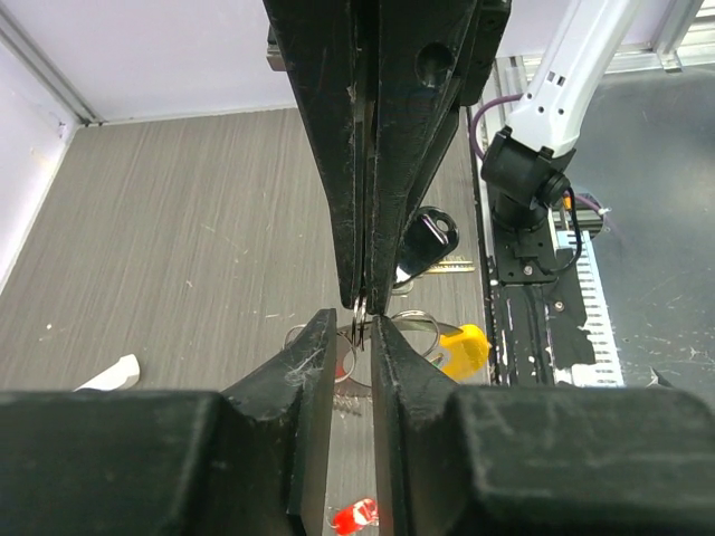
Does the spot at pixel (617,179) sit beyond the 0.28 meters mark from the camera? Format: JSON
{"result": true}
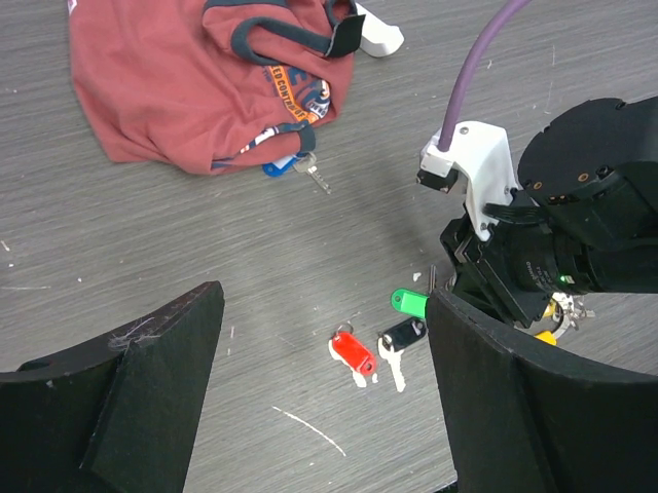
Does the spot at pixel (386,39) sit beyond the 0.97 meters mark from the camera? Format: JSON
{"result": false}
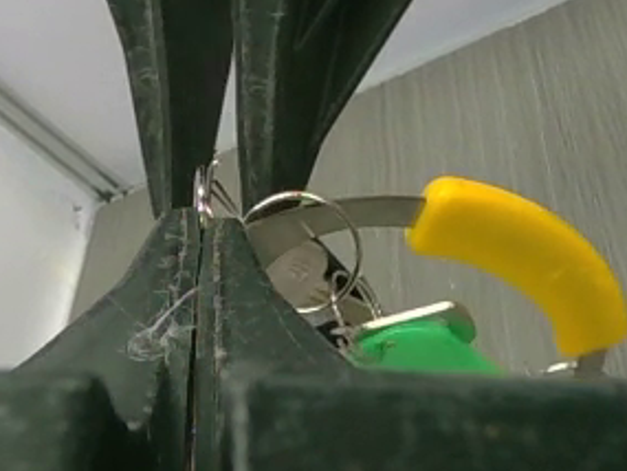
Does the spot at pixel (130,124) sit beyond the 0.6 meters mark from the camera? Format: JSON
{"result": true}
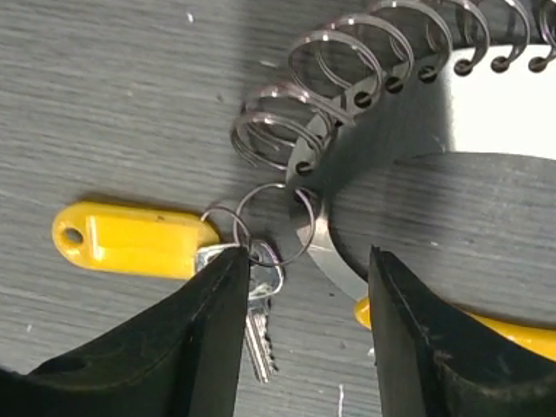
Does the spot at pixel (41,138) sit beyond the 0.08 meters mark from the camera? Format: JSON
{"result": true}
